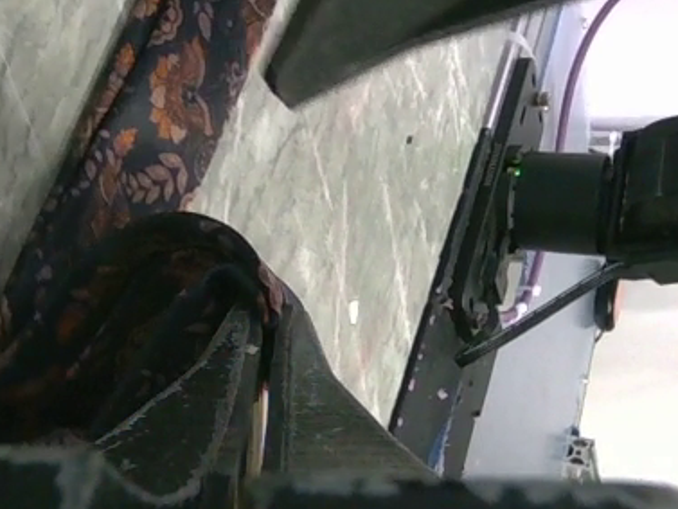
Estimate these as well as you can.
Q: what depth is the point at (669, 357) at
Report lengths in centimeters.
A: 155.5 cm
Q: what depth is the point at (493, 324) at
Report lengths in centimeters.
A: 49.6 cm
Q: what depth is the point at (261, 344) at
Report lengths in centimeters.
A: 12.1 cm
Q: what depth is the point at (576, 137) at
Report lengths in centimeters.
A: 70.7 cm
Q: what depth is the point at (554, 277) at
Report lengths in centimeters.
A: 59.8 cm
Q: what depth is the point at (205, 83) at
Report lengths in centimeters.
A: 20.3 cm
